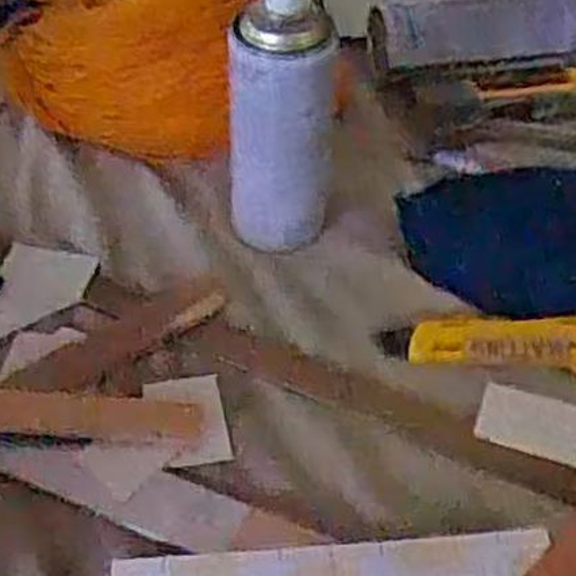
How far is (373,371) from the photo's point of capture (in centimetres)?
60.6

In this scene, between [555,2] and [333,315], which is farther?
[555,2]

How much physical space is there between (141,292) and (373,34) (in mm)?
313

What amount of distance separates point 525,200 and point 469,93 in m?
0.129

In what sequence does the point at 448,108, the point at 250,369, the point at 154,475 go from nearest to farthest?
1. the point at 154,475
2. the point at 250,369
3. the point at 448,108

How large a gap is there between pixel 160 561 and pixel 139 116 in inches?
13.71

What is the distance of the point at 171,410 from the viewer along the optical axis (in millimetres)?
570

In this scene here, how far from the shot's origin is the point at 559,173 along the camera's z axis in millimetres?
733

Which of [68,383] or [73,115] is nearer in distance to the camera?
[68,383]

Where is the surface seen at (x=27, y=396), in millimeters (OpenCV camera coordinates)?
(-152, 63, 571)

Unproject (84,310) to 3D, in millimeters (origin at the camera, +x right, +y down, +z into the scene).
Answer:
(-131, 14, 632)

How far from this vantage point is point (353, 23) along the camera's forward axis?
1159 mm

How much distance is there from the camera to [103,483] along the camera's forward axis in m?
0.541

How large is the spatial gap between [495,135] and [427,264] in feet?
0.499

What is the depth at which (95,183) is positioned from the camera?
2.367 feet

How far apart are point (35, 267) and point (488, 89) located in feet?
1.282

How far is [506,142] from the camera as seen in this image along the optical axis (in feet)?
2.511

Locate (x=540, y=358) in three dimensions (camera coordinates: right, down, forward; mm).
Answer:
(153, 43, 603)

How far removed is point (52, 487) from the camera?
1.762 ft

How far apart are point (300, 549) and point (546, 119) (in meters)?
0.441

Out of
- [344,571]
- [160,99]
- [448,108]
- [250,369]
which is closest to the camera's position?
[344,571]

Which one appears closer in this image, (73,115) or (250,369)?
(250,369)

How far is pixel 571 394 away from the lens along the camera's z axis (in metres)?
0.589
